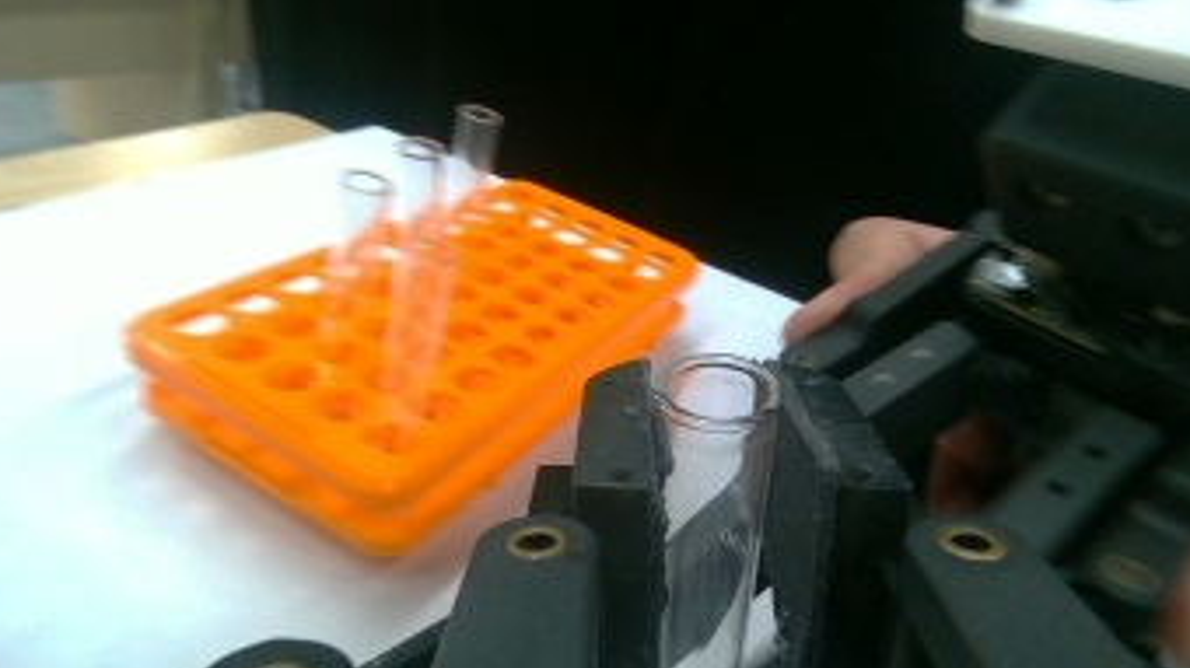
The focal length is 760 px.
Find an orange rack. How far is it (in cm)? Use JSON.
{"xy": [260, 358], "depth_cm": 26.0}
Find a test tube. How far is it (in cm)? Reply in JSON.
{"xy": [708, 596], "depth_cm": 9.6}
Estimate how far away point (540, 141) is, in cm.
124.7
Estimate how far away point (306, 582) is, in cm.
25.1
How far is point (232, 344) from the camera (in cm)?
26.5
